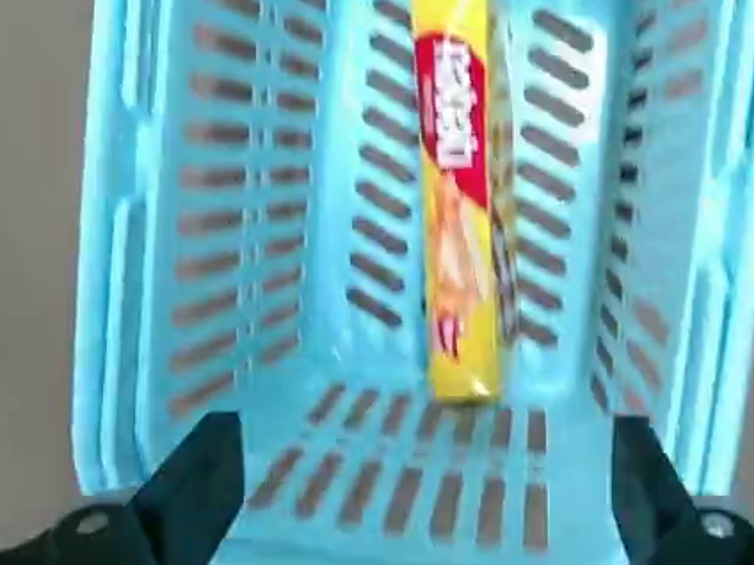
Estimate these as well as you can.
Q1. With depth held fixed, what translation aligns the gripper with the light blue basket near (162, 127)?
A1. left: 10.7 cm, up: 6.7 cm

Q2. TCP to the flat yellow snack, side/vertical/depth components?
A2. right: 0.0 cm, up: 3.0 cm, forward: 16.2 cm

Q3. How far in front of the end effector tip, along its axis, is the light blue basket?
A3. approx. 10.8 cm

